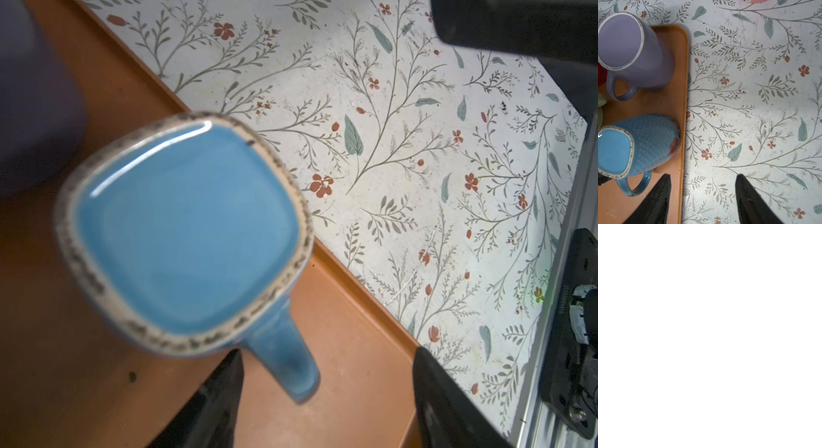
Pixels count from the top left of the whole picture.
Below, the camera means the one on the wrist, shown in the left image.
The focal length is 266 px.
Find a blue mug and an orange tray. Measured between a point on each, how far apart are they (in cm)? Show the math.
Blue mug: at (186, 228), depth ≈ 6.3 cm
Orange tray: at (30, 364), depth ≈ 11.9 cm
Gap across the image ≈ 11.7 cm
Depth gap = 11.9 − 6.3 = 5.6 cm
Total distance = √(gap across the image² + depth gap²) = √(11.7² + 5.6²) = 13.0 cm
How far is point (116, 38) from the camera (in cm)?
15.0
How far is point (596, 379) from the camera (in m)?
0.265
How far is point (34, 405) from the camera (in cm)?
11.7
